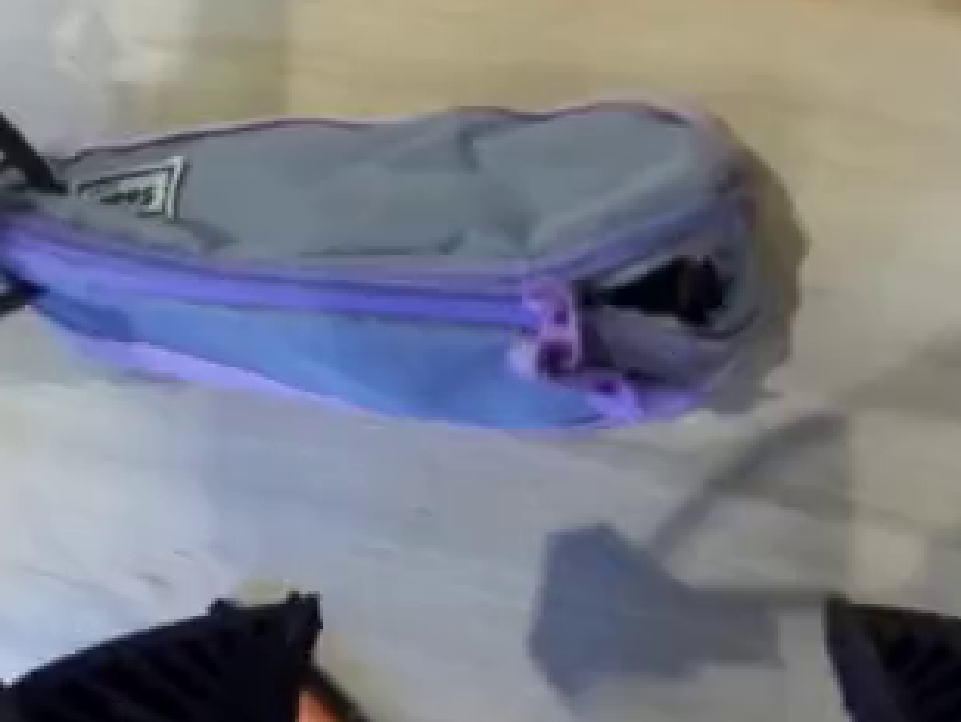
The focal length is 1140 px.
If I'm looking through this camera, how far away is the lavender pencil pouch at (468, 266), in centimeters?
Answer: about 25.1 centimeters
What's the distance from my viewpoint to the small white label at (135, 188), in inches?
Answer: about 11.9 inches
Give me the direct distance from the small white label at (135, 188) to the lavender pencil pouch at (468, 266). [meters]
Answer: about 0.110 meters
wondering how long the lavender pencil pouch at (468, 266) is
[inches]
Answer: about 6.8 inches
